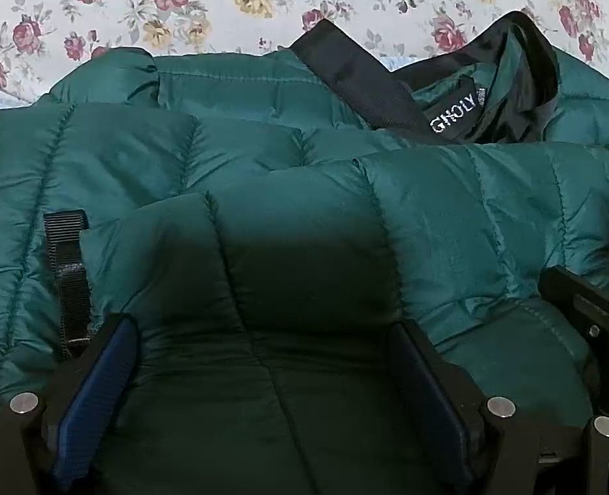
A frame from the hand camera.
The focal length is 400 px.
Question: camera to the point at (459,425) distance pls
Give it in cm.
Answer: 7.2 cm

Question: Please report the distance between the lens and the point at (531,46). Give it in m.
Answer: 0.208 m

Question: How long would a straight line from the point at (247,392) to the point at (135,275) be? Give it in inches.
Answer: 1.8 in

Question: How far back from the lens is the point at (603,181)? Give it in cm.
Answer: 15.8 cm

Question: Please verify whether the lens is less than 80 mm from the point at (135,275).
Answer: no

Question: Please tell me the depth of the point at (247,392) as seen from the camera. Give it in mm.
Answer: 99 mm

